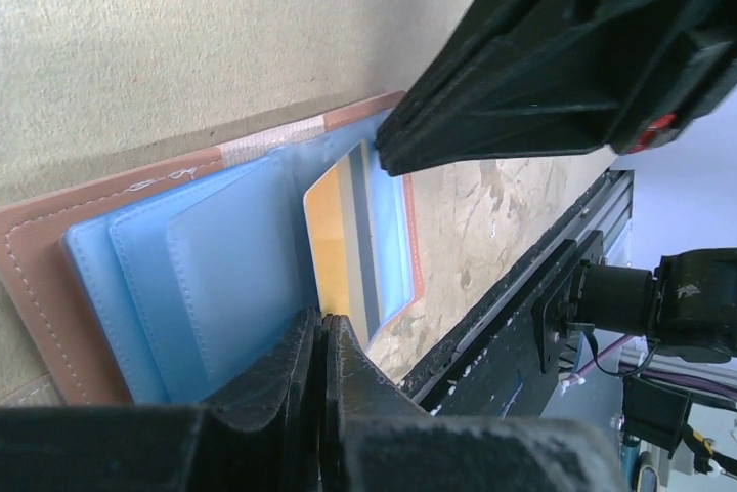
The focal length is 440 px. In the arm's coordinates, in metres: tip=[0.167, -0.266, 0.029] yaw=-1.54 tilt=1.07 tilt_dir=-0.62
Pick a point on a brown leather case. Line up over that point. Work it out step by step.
Brown leather case: pixel (26, 228)
Going straight down, the gripper lands at: (279, 310)
Error right in the image ≈ -0.079 m
Error up in the image ≈ 0.032 m
Image right, in the arm's axes = (cos(yaw), sin(yaw)) = (cos(-1.54), sin(-1.54)) = (0.031, -1.000)
Image up, in the arm's axes = (-sin(yaw), cos(yaw)) = (1.000, 0.031)
Move = error right × image right + error up × image up = -0.079 × (0.031, -1.000) + 0.032 × (1.000, 0.031) = (0.030, 0.080) m
Goal = tip + move = (0.167, -0.266) + (0.030, 0.080) = (0.197, -0.186) m
Length of the move = √(0.030² + 0.080²) = 0.085 m
Lined up already (within 0.02 m)? 0.085 ≥ 0.02, so no
